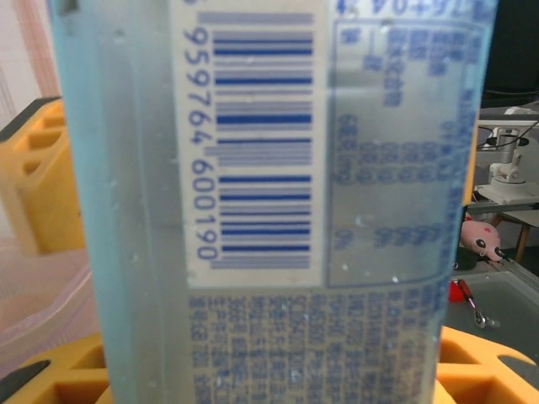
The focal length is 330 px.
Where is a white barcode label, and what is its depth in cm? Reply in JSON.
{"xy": [251, 79], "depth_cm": 4.1}
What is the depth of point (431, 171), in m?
0.045
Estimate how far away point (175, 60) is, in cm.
4.1
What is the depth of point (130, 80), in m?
0.041
